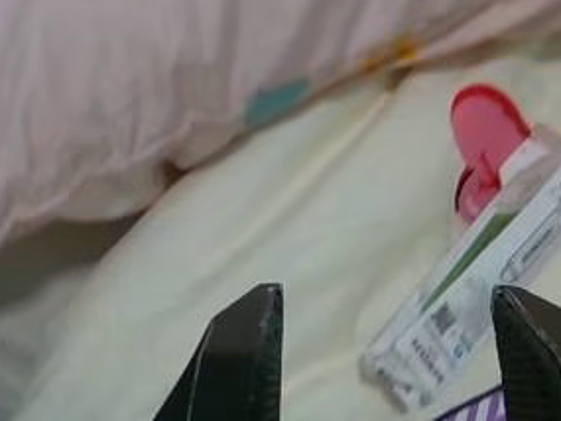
What depth does the camera see the point at (26, 412) at? (Unit: mm) Roughly is fine.
About 317 millimeters.

Which has the larger distance to the camera, the point at (369, 286) or the point at (58, 0)?
The point at (369, 286).

If I'm looking through this camera, how far away is the point at (32, 282)? (Unit: mm) Roughly is fine.
About 350 millimeters.

